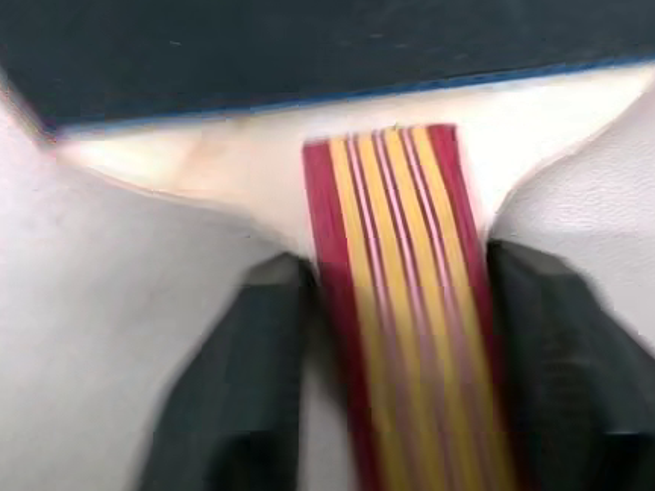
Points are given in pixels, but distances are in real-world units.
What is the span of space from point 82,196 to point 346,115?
0.169 feet

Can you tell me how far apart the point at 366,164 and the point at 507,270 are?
0.088 feet

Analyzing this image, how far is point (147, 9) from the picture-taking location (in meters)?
0.102

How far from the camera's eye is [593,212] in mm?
115

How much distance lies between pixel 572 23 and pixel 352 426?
8.1cm

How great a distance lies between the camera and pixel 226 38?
4.03 inches

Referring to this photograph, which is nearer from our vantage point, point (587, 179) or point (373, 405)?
point (373, 405)

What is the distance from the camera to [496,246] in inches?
3.59

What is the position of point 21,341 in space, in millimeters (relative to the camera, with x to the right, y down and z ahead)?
(-52, 16, 104)

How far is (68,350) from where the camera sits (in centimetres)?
10.4

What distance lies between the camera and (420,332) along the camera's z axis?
3.31 inches

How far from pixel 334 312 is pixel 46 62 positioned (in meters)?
0.063

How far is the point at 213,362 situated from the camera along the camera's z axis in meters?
0.070

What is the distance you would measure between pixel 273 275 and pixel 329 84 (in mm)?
38

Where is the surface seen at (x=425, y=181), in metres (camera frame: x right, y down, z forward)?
(0.015, -0.010, 0.092)

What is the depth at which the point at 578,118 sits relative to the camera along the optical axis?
103mm

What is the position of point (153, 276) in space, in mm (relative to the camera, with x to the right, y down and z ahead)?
(-31, 6, 109)

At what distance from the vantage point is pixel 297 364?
2.86 inches

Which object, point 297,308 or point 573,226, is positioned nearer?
point 297,308

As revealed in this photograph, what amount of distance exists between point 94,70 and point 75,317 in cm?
4.3

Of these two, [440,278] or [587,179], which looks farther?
[587,179]
